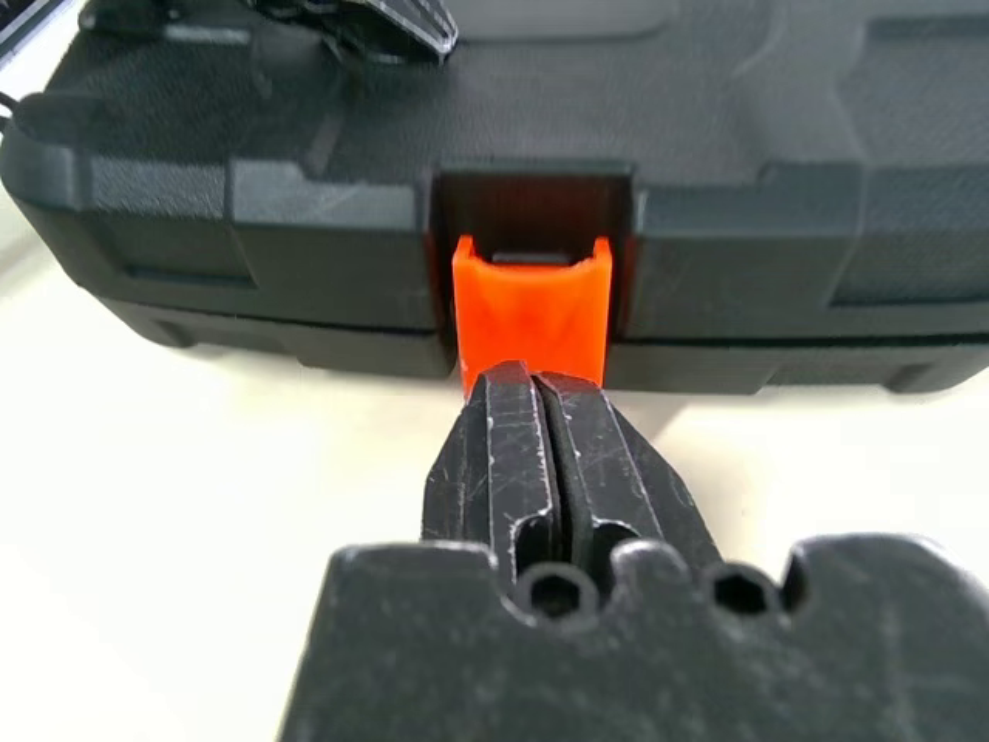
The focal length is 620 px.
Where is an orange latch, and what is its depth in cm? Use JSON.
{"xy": [529, 302], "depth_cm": 10.1}
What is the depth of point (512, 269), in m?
0.12
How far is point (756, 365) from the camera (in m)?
0.13
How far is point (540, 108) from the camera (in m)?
0.12
